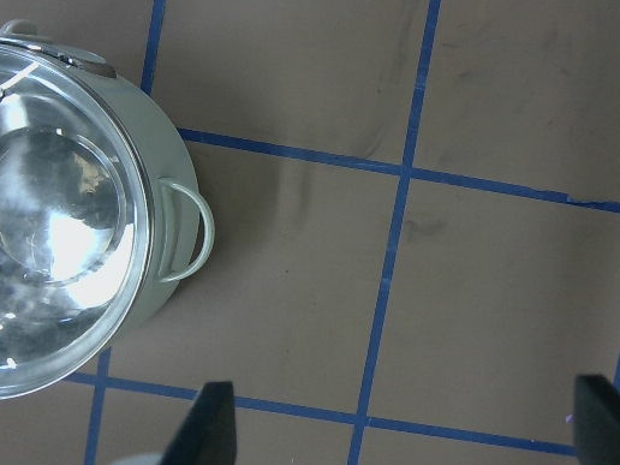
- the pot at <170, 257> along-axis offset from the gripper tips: 23.7 cm
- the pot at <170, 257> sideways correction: left by 14.8 cm
